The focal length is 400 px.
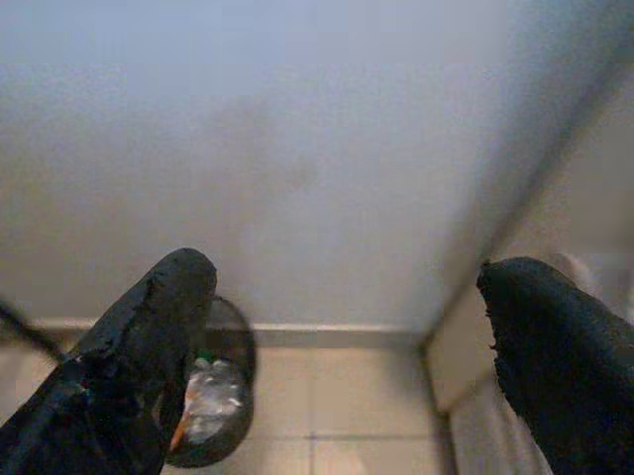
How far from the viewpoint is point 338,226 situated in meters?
0.55

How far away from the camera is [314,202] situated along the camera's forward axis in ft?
1.70

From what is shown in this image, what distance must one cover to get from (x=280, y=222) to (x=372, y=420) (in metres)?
0.48

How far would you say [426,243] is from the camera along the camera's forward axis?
586mm

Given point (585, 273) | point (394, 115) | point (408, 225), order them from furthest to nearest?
1. point (408, 225)
2. point (394, 115)
3. point (585, 273)

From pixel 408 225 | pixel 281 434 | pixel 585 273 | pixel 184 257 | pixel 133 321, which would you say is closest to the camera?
pixel 133 321

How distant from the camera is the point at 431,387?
830mm

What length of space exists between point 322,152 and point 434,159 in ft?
0.42

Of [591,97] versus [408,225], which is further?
[408,225]

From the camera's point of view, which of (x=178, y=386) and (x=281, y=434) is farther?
(x=281, y=434)

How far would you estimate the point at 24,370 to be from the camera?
786 mm

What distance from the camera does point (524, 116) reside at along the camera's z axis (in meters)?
0.41

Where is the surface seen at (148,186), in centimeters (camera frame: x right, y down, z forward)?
(-20.6, -6.2, 49.7)

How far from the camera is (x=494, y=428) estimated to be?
584 mm

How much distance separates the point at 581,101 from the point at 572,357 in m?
0.43

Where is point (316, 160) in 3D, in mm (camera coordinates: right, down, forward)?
(1, -87, 465)

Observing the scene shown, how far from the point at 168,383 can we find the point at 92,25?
37.9 cm

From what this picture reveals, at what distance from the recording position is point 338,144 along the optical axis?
17.62 inches

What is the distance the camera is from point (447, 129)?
16.98 inches

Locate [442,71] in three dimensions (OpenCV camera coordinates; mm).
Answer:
(120, -157, 380)

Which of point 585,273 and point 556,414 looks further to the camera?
point 585,273

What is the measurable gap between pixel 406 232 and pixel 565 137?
219 mm

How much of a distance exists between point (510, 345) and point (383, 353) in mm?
808
